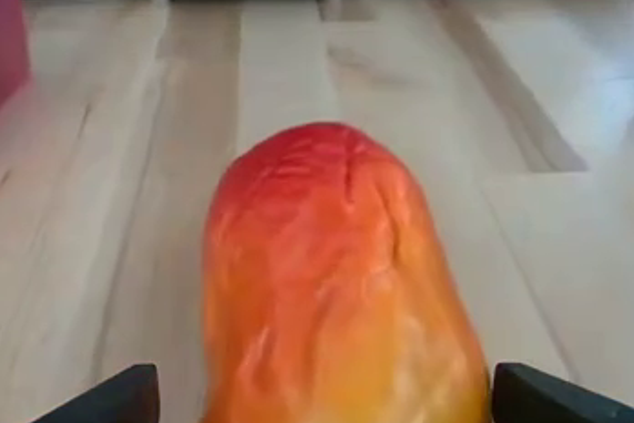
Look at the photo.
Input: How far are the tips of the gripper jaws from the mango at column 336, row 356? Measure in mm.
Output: About 18 millimeters
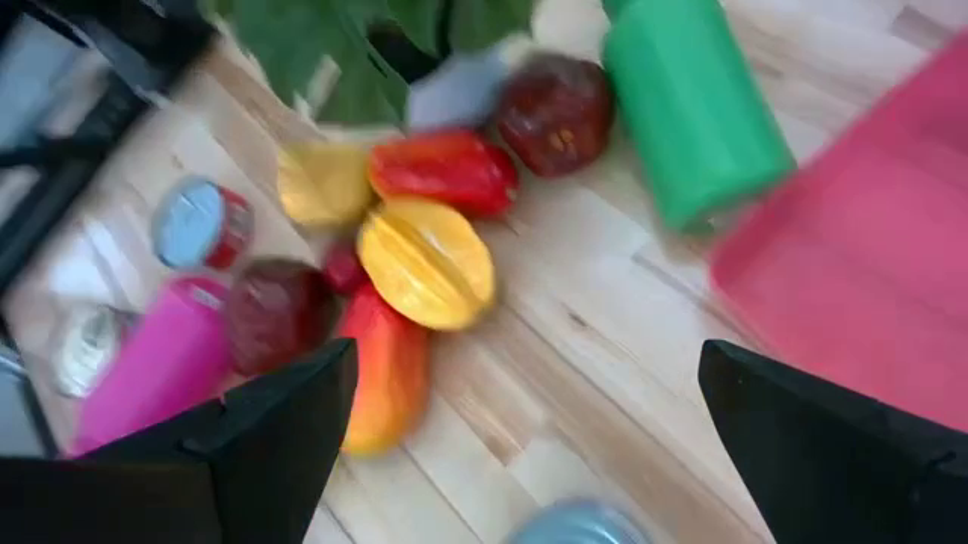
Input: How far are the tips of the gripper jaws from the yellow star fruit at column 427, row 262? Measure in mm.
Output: About 205 millimeters
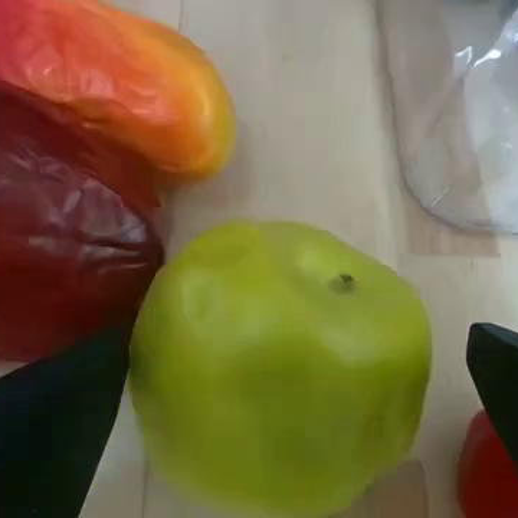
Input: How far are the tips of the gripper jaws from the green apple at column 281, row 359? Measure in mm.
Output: About 19 millimeters
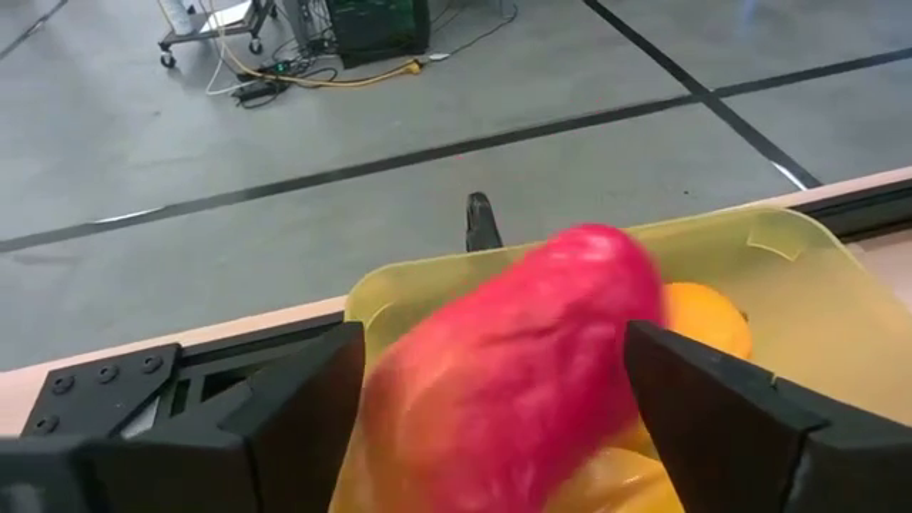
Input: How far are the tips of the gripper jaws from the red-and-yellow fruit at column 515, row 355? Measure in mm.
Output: About 5 millimeters
